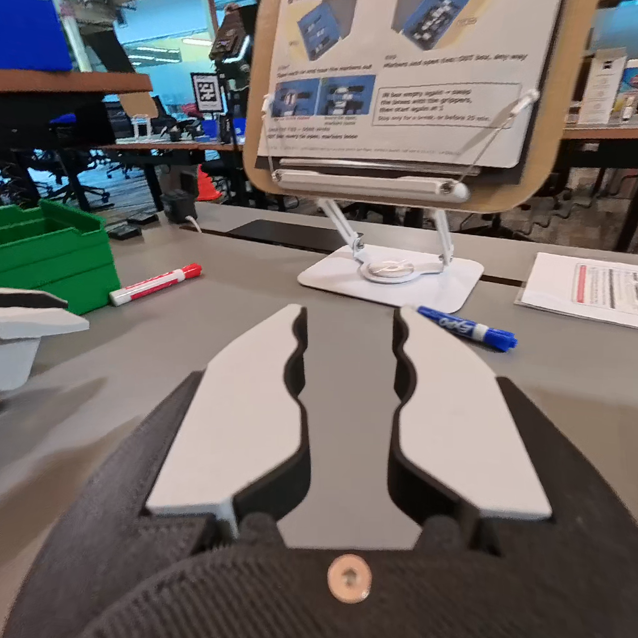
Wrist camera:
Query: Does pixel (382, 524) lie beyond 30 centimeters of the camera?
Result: no
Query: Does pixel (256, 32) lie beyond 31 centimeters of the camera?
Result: yes
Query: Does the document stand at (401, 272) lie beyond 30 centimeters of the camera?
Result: yes
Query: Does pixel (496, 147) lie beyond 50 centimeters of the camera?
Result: no
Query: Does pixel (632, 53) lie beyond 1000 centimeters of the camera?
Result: no
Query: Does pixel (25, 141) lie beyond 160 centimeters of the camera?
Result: no
